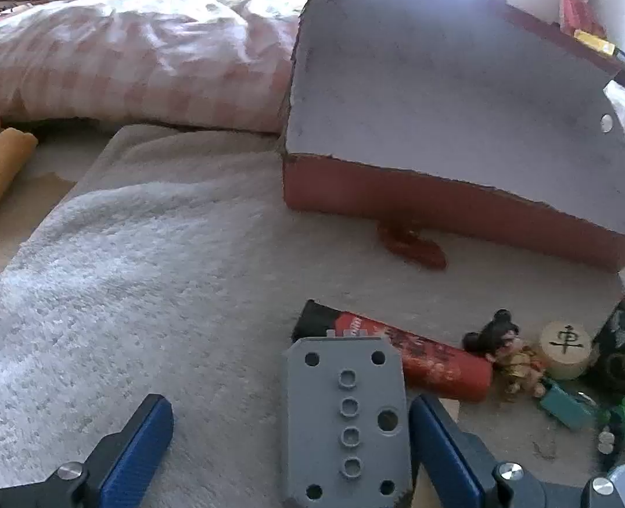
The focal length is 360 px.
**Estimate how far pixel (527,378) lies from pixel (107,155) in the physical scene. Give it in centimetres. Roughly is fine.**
29 centimetres

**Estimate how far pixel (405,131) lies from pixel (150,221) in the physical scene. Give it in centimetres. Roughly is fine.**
18 centimetres

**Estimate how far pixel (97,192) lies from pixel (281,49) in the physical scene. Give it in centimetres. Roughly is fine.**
18 centimetres

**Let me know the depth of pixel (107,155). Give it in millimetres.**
230 millimetres

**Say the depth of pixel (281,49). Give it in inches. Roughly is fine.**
10 inches

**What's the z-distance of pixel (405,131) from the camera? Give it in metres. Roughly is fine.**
0.24 metres

